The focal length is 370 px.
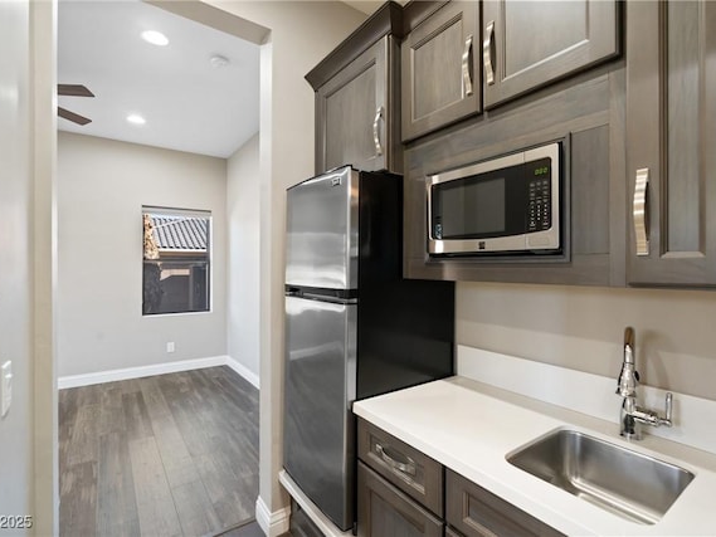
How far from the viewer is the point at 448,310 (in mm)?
1810

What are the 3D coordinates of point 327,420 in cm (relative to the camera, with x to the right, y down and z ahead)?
(-13, 64, 156)

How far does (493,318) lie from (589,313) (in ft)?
1.30

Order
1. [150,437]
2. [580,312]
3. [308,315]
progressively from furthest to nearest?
[150,437] → [308,315] → [580,312]

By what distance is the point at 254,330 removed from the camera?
4.28 m

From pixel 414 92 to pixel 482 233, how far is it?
667 mm

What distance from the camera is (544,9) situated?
1.07 metres

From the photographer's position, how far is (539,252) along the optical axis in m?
1.11

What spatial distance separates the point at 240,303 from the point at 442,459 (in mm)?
3975

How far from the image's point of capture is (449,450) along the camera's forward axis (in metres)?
1.08

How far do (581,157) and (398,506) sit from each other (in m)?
1.23

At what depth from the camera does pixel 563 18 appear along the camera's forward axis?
1.03m

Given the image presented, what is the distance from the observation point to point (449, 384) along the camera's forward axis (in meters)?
1.69

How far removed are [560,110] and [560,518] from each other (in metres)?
1.04

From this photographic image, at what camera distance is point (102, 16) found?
2.24 metres

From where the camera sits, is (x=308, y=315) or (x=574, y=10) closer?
(x=574, y=10)

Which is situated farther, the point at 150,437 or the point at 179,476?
the point at 150,437

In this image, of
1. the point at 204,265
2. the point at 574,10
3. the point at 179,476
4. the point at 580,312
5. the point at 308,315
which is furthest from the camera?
the point at 204,265

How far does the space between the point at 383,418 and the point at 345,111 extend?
140 cm

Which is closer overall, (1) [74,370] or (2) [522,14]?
(2) [522,14]

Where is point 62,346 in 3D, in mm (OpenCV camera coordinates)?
(-3247, 857, 4133)

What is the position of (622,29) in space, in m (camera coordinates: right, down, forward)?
(0.66, -0.59, 0.91)

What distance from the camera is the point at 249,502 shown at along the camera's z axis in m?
2.22
